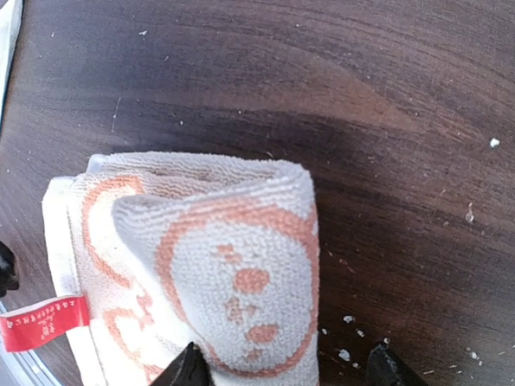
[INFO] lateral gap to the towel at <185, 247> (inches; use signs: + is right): -1
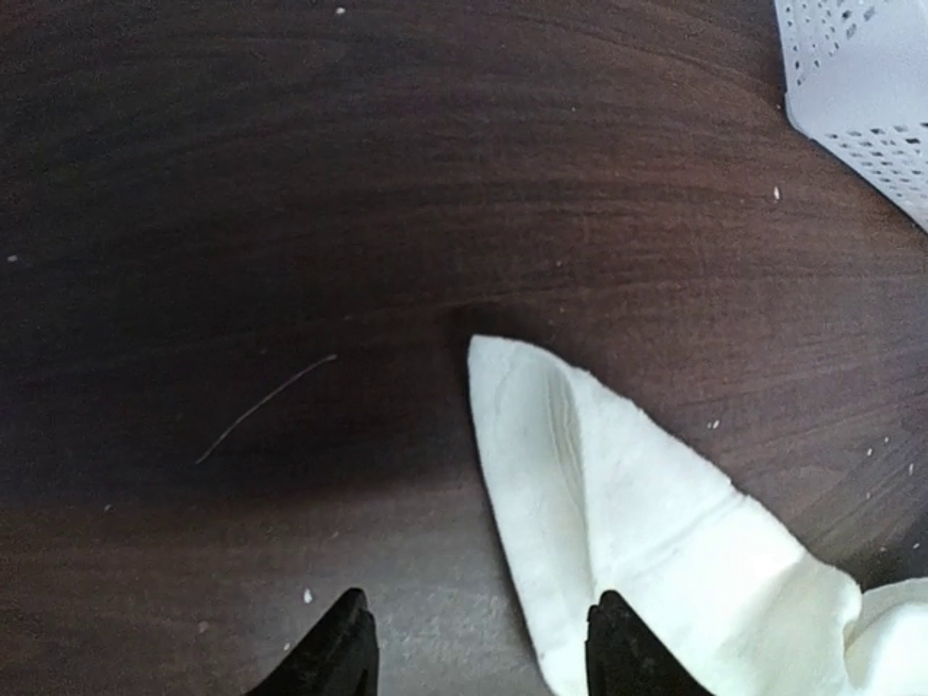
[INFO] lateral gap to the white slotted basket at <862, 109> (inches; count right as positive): 6
